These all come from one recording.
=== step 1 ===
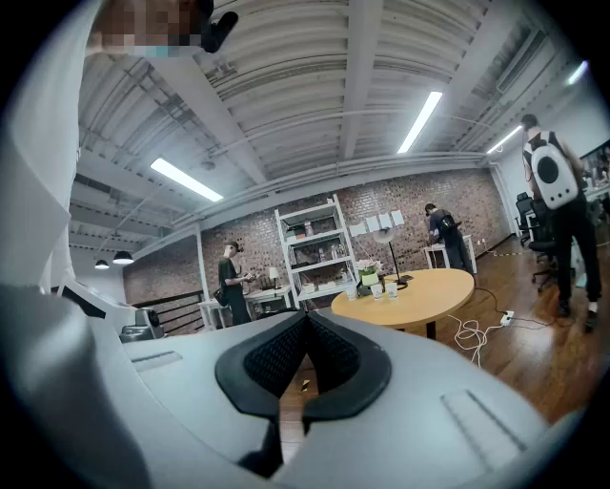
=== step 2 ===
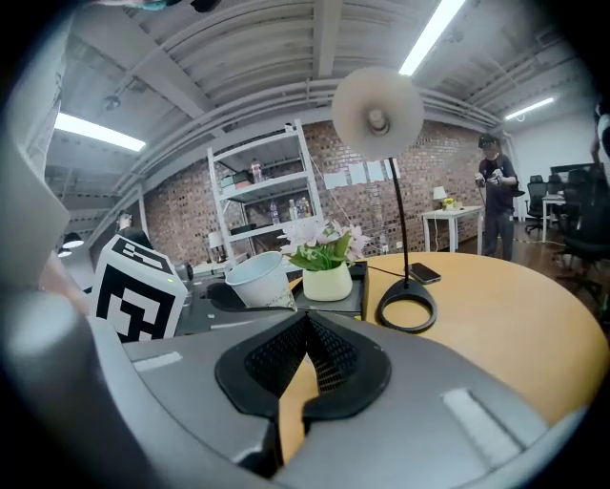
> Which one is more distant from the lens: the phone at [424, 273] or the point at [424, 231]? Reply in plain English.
My answer is the point at [424, 231].
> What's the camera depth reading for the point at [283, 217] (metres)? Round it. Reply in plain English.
The point at [283, 217] sits about 1.9 m away.
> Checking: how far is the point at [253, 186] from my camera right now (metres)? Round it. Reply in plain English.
Approximately 1.2 m.
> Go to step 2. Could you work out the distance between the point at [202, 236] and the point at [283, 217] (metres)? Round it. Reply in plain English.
My estimate is 1.3 m.
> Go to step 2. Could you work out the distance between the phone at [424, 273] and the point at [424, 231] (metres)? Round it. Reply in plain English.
~2.0 m
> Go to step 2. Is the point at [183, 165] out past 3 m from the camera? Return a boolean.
false
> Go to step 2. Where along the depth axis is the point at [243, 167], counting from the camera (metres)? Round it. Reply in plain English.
Looks like 1.6 m.
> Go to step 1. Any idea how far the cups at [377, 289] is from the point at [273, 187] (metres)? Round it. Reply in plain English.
Somewhere around 2.4 m.
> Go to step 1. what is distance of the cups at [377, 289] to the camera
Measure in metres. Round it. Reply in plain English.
Close to 0.8 m.
